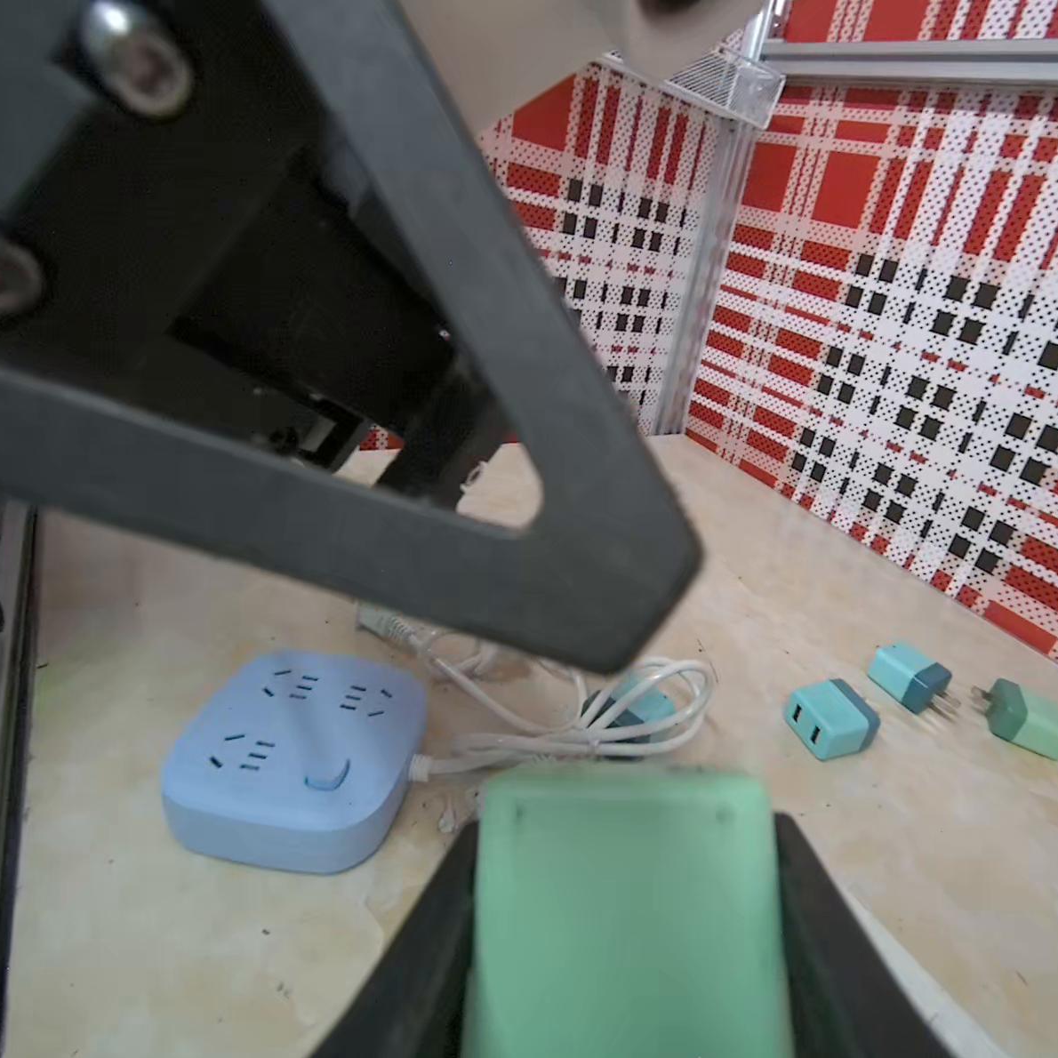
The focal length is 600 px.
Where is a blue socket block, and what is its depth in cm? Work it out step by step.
Pixel: (293, 757)
Opposite edges: (179, 738), (409, 781)
Size in the image = √((409 - 179)² + (781 - 738)²) = 234 px
Actual size ≈ 10.2 cm
Depth = focal length · actual size / size in the image = 600 · 10.2 / 234 = 26.2 cm
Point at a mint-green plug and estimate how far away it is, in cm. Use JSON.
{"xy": [627, 878], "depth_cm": 7.5}
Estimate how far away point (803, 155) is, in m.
0.735
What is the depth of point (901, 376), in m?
0.690
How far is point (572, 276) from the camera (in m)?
0.748
